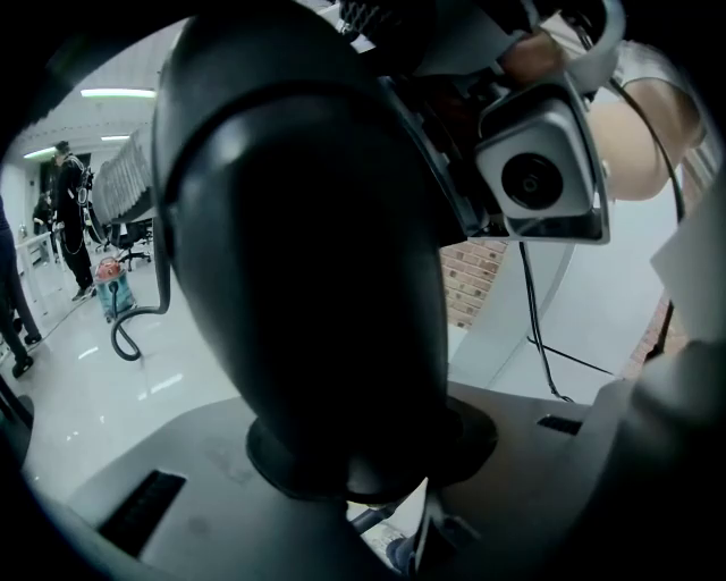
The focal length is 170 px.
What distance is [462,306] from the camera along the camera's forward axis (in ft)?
3.262

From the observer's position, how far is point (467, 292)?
955 millimetres

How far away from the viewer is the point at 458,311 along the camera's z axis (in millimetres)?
1011
